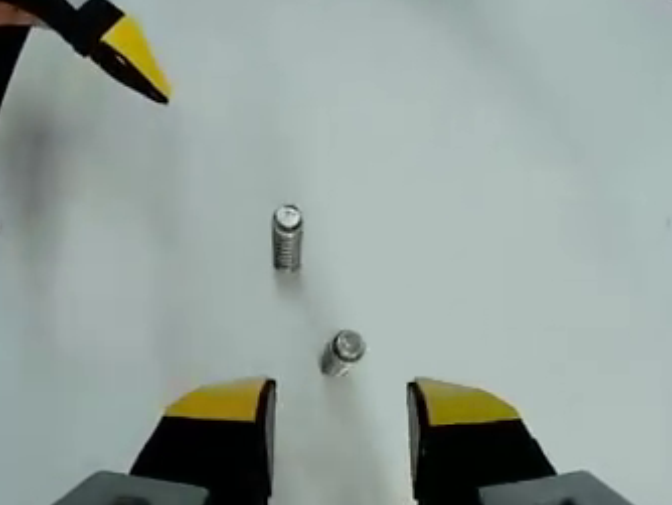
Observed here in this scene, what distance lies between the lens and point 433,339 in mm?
249

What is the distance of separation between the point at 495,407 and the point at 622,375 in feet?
0.812

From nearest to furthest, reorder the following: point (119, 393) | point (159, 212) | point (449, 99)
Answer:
1. point (119, 393)
2. point (159, 212)
3. point (449, 99)

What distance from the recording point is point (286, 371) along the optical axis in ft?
0.747

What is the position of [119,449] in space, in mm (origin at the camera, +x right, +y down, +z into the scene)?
(-114, 109, 191)

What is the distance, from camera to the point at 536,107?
0.368 metres

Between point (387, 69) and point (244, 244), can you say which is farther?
point (387, 69)

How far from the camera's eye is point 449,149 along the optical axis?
322 millimetres

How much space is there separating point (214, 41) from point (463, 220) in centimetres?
26.6

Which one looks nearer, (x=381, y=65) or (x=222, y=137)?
(x=222, y=137)

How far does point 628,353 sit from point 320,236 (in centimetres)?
24.8

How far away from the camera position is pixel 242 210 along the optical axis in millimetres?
269

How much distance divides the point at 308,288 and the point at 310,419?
7.7cm

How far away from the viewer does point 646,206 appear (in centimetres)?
33.9

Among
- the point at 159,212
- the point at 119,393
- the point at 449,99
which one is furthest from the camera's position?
the point at 449,99

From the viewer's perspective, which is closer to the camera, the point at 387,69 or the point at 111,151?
the point at 111,151

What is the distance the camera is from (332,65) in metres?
0.345

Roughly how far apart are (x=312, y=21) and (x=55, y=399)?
382 millimetres

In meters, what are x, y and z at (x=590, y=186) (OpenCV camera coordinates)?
(0.230, -0.055, 0.334)

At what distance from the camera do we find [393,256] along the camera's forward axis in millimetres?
271

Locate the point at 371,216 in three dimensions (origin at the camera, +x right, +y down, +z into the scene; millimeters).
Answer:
(23, -24, 282)

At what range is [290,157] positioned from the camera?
29.4 cm

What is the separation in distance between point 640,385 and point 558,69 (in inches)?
13.53
